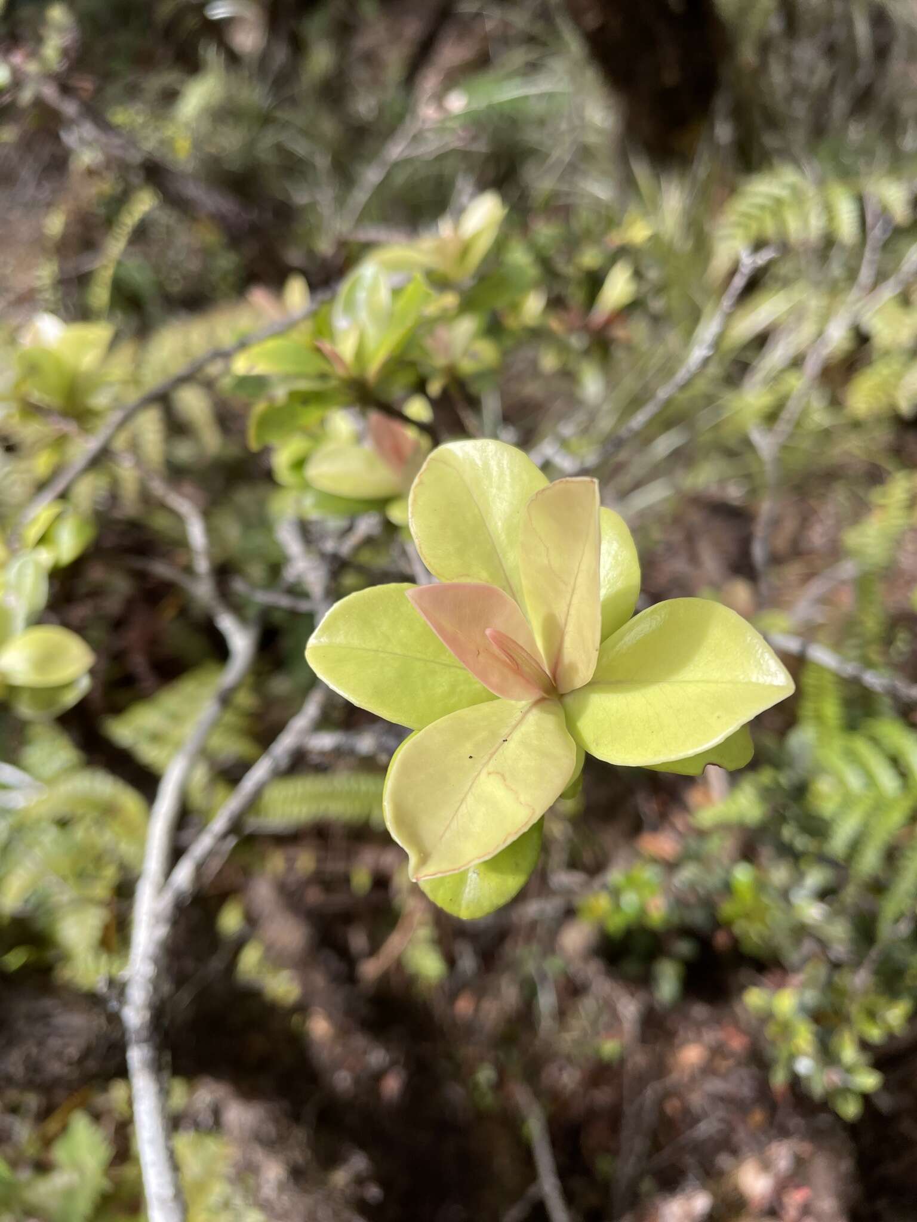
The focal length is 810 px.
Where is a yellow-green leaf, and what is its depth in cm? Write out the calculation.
Position in the image: (674, 684)
Opposite edges: (571, 728), (767, 645)
Span in the image = √((767 - 571)² + (728 - 645)²) = 213 px
Physical span ≈ 4.0 cm
Depth = focal length · physical span / span in the image = 810 · 4.0 / 213 = 15.2 cm
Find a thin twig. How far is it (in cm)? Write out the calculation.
Position in the image: (154, 397)
Opposite edges: (17, 520), (333, 285)
Span in the image = √((333 - 17)² + (520 - 285)²) = 394 px
Physical span ≈ 13.8 cm
Depth = focal length · physical span / span in the image = 810 · 13.8 / 394 = 28.4 cm
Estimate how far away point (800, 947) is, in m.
0.380
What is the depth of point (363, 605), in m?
0.161
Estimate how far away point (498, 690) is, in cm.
16.1
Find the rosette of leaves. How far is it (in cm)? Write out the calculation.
Position in the image: (529, 667)
Opposite edges: (387, 807), (636, 565)
Span in the image = √((636 - 387)² + (807 - 565)²) = 347 px
Physical span ≈ 6.8 cm
Depth = focal length · physical span / span in the image = 810 · 6.8 / 347 = 15.9 cm
